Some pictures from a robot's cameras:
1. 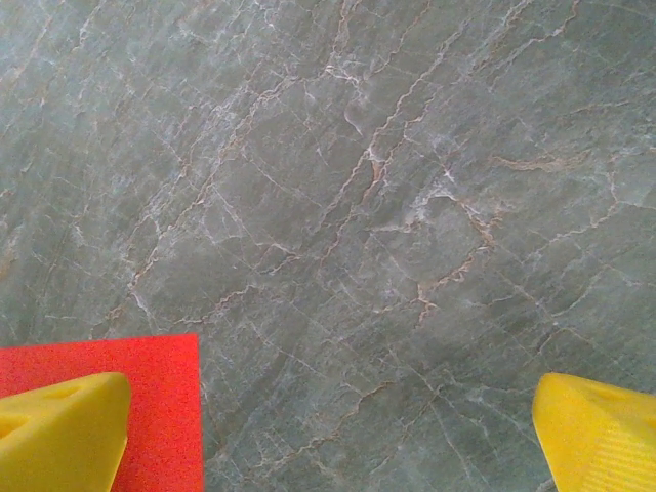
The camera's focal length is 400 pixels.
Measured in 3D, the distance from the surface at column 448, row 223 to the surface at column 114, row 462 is 4.7in.
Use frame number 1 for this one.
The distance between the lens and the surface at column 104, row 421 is 3.3in.
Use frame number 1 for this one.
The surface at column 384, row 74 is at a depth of 6.4in.
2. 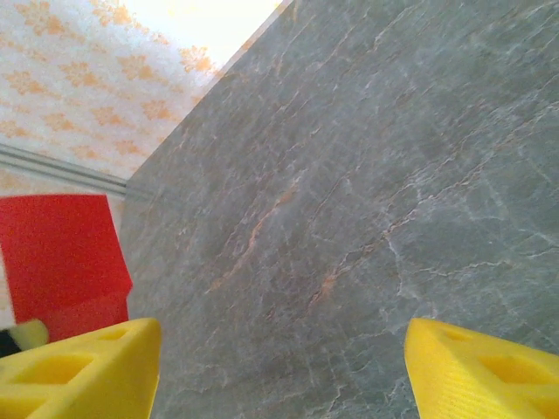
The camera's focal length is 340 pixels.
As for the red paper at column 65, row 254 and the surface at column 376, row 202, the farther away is the red paper at column 65, row 254.
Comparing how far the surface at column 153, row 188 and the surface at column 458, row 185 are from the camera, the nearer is the surface at column 458, row 185.
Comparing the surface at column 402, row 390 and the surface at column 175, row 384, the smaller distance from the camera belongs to the surface at column 402, row 390.
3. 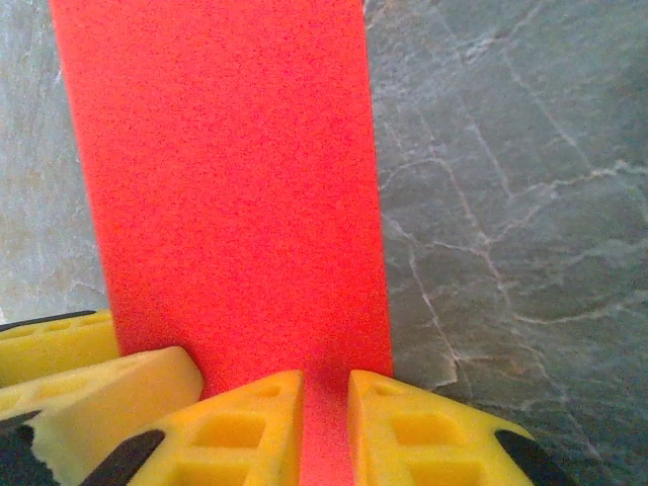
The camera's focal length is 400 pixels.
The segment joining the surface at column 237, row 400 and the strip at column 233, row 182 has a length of 2.0in.
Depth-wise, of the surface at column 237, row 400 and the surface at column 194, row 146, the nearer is the surface at column 237, row 400.
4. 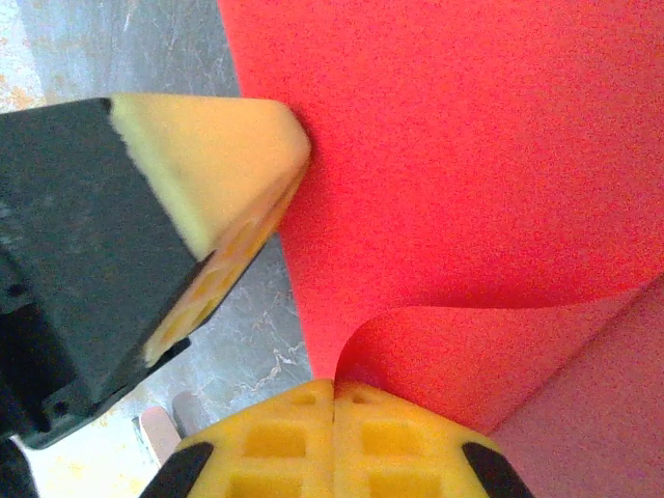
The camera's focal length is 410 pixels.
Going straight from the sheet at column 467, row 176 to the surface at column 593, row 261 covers 0.9in.
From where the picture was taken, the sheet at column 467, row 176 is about 2.8in away.
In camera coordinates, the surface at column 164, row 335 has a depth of 3.4in.
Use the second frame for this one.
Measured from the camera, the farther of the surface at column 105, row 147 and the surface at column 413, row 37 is the surface at column 105, row 147.
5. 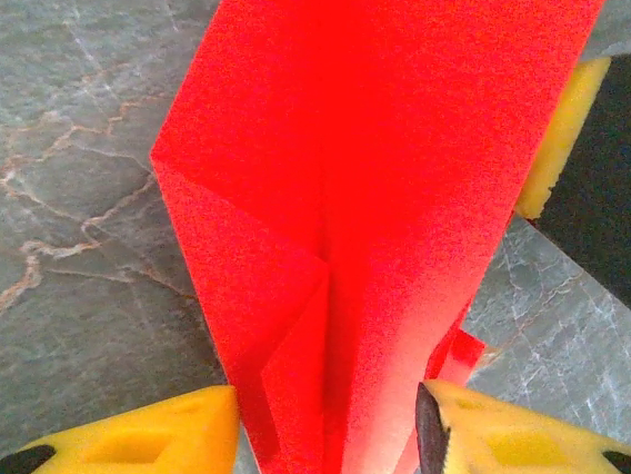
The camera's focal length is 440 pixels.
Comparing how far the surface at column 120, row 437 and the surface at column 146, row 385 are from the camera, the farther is the surface at column 146, row 385.
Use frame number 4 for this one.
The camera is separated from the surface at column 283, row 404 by 3.0in.
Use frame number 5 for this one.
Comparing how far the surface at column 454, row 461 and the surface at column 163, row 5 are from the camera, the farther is the surface at column 163, row 5.
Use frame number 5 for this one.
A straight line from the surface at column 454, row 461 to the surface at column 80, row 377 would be 3.1in long.
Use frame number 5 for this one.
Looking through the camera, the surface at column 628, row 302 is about 3.3in away.
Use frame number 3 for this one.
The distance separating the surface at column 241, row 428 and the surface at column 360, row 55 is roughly 2.9in.
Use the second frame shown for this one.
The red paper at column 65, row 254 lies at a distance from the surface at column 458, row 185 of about 12.2in.
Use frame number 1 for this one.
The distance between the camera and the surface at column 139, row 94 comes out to 8.7in.
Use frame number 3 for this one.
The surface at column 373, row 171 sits 3.1in from the camera.
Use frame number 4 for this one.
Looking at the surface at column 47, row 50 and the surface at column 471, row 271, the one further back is the surface at column 47, row 50.
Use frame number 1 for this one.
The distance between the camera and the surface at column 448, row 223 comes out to 5.7in.
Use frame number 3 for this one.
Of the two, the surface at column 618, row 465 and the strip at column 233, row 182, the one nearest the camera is the surface at column 618, row 465.
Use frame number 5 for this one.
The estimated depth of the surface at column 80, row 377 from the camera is 3.8in.
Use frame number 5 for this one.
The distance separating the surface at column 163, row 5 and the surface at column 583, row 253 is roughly 4.2in.
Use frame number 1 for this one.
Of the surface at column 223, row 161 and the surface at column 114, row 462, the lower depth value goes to the surface at column 114, row 462.
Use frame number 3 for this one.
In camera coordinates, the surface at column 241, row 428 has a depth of 2.8in.
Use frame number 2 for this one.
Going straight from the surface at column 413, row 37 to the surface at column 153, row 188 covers 19.7in.
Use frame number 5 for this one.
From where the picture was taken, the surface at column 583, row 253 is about 3.4in away.
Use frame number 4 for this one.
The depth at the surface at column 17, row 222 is 2.9in.
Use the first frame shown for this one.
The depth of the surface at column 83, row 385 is 3.2in.
